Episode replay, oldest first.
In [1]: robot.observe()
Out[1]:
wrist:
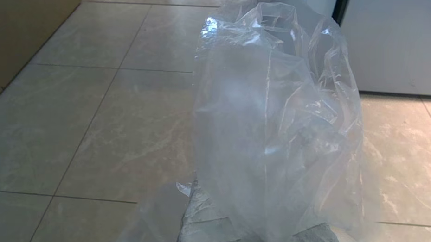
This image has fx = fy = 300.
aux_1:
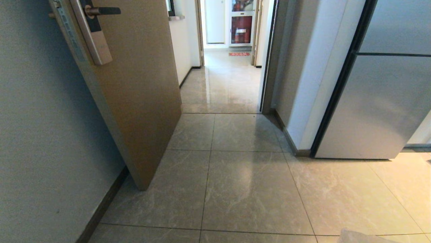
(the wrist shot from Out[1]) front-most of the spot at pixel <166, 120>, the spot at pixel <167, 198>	the spot at pixel <167, 198>
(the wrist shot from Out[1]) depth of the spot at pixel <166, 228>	77.0 cm
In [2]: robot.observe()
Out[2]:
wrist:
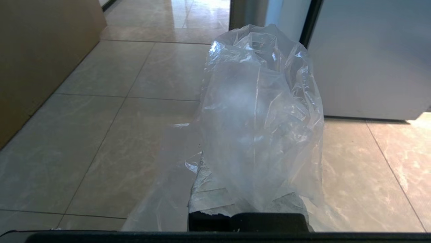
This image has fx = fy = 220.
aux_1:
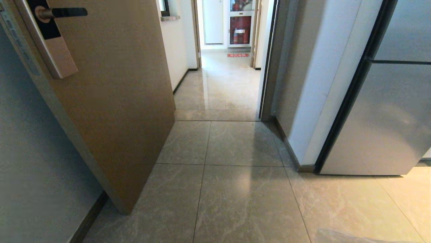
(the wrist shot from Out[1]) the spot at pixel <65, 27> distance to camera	149.4 cm
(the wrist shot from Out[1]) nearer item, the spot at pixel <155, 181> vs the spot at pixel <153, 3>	the spot at pixel <155, 181>
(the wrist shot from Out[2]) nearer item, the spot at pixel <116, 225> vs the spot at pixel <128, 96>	the spot at pixel <116, 225>
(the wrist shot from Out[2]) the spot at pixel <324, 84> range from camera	91.5 cm
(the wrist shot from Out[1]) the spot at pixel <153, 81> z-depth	120.0 cm
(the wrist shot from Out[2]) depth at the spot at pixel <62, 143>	92.6 cm
